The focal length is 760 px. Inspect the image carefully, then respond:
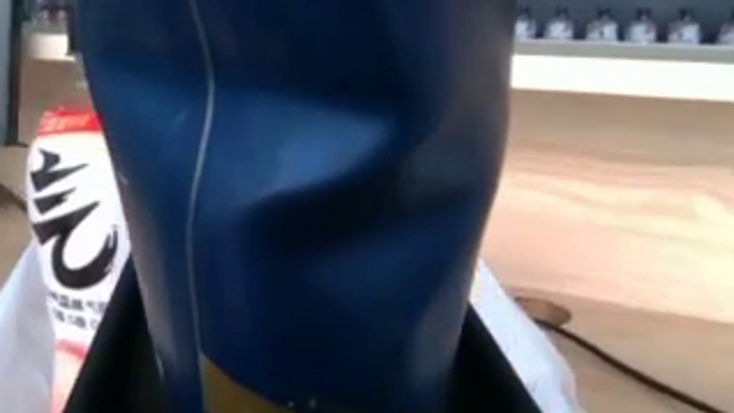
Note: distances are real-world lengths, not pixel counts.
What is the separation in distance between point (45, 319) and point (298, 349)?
0.909ft

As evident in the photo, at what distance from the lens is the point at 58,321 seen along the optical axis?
278 mm

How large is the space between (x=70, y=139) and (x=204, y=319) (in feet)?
0.712

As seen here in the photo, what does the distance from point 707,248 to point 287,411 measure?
0.547 m

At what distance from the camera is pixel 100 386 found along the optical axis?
0.264 ft

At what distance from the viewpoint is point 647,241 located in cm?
56.4

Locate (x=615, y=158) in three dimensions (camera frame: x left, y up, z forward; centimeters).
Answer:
(-16.3, 3.2, 55.4)

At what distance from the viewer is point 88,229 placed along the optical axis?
0.841ft

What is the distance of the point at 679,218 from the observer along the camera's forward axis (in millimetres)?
555

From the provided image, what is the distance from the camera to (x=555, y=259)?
58.3 centimetres

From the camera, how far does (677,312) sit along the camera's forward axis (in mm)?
571

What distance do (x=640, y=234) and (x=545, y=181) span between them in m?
0.071

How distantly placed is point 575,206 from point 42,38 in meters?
0.407

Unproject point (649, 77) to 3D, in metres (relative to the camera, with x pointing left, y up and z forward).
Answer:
(-0.146, 0.068, 0.439)

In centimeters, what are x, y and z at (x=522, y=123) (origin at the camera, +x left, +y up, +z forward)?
(-10.5, 5.7, 55.9)

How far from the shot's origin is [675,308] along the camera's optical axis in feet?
1.874

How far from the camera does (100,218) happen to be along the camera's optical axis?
25.5 cm
